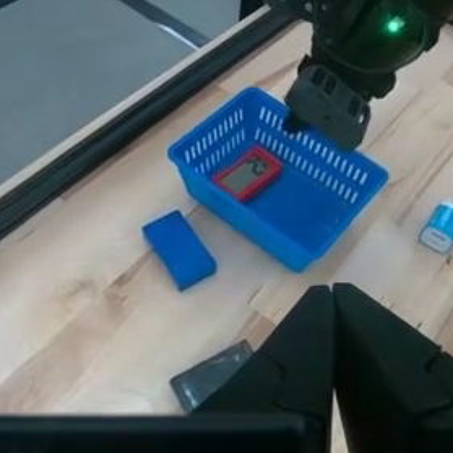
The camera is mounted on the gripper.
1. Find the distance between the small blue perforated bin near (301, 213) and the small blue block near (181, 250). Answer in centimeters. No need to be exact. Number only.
11
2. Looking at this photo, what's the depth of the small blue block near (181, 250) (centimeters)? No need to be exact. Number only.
42
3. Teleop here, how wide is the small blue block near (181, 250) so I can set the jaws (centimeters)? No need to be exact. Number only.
3
